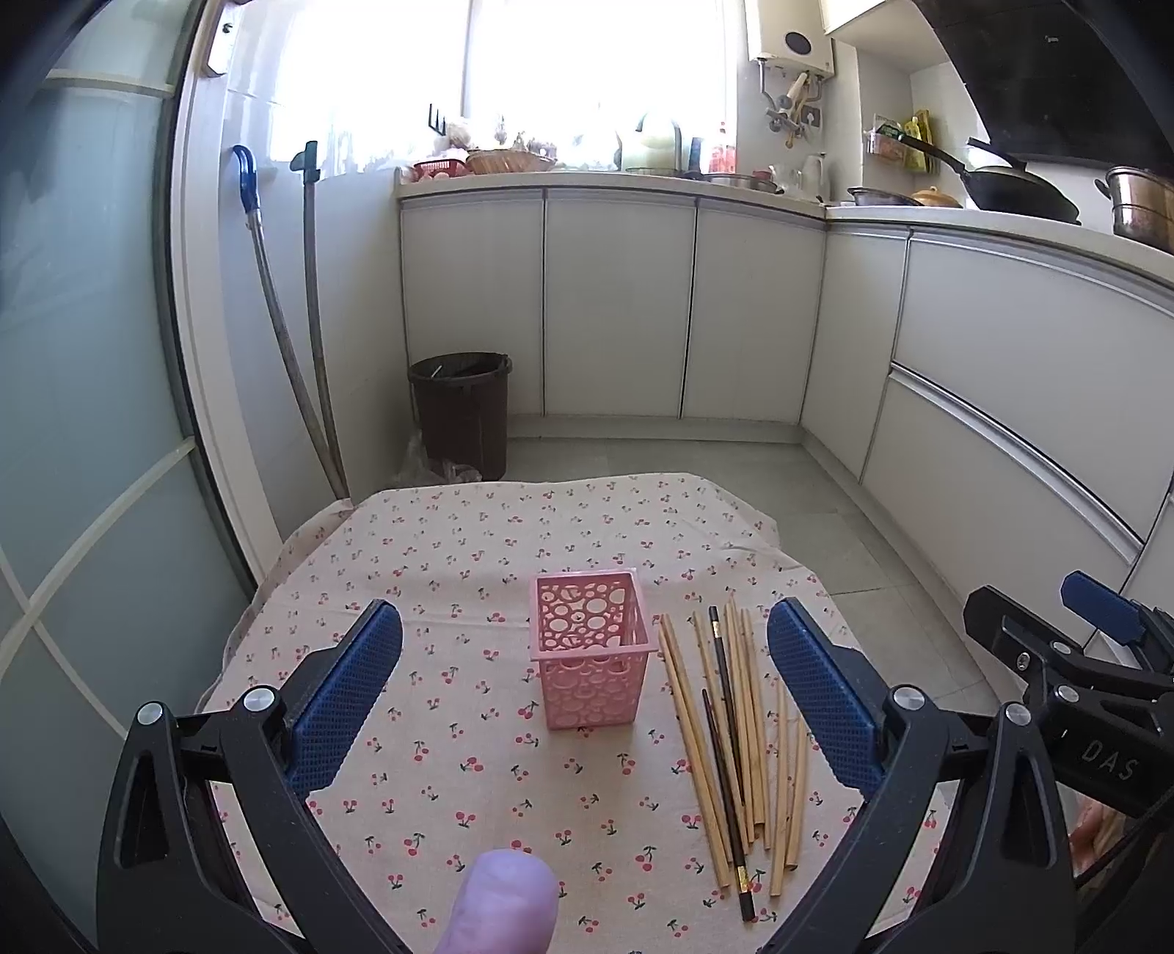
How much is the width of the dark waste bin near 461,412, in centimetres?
22.0 cm
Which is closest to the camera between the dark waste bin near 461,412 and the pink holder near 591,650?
the pink holder
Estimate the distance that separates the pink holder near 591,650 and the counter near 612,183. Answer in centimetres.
112.4 cm
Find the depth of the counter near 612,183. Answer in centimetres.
97.8 cm
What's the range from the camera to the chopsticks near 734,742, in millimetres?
289 mm
